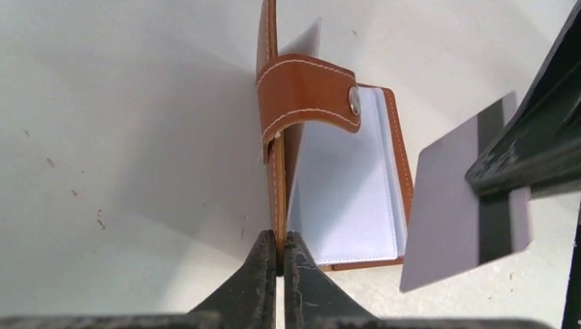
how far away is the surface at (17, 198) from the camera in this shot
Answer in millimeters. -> 156 mm.
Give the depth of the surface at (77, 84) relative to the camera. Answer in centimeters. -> 17.7 cm.
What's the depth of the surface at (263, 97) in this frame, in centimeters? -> 13.2 cm.
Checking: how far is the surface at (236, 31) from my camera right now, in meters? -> 0.219 m.
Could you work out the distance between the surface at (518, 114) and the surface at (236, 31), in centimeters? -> 13.9 cm.
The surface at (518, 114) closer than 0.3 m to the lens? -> Yes.
